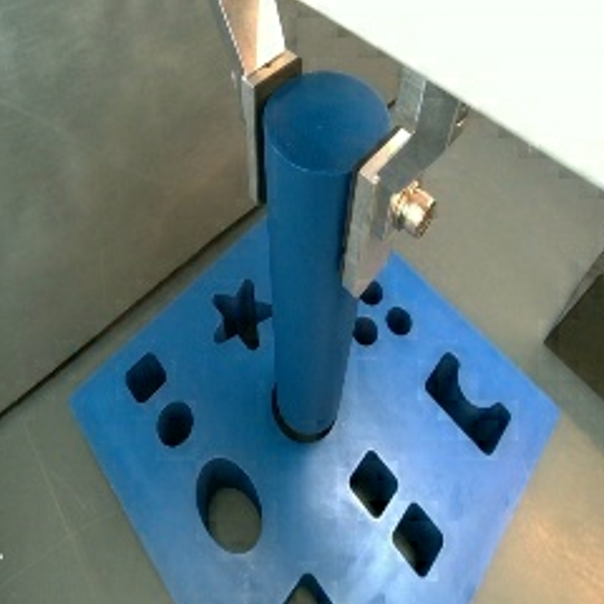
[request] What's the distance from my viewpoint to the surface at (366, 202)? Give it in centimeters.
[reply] 11.5 cm
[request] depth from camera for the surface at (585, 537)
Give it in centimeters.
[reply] 28.3 cm
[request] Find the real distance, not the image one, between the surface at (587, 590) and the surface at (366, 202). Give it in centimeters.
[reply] 28.5 cm
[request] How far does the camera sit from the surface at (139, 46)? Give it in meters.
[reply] 0.317 m
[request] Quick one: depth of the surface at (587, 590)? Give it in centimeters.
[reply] 26.9 cm
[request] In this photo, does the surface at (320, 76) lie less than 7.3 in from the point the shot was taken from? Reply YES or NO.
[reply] YES
